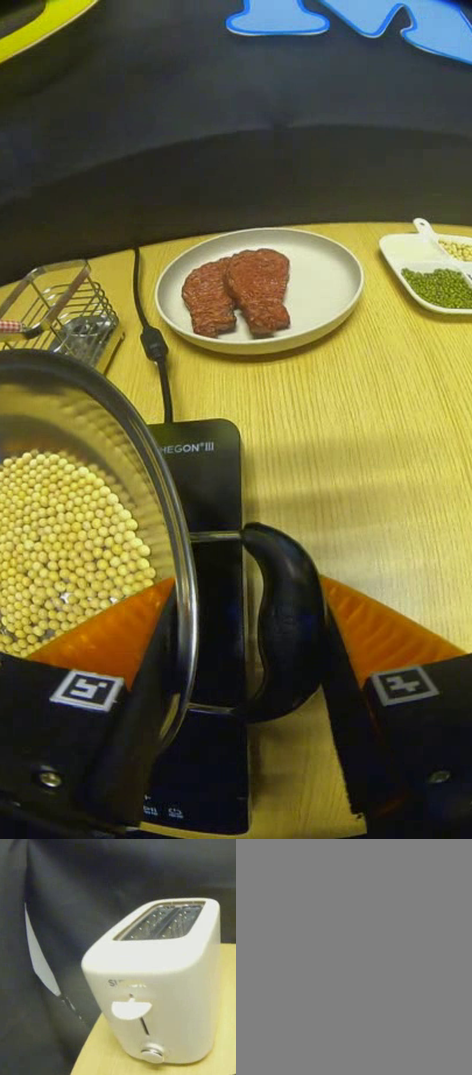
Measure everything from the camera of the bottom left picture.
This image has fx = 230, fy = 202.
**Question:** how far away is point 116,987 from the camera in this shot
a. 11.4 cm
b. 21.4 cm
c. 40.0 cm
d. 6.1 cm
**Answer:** b

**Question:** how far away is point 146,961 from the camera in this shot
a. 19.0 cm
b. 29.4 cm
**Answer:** a

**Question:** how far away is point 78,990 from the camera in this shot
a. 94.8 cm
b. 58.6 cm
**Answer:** a

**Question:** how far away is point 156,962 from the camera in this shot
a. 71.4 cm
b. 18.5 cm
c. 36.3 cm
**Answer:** b

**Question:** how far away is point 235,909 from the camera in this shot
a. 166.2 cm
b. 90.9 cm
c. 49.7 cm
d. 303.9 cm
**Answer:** c

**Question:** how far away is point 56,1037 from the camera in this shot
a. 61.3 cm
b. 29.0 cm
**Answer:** a

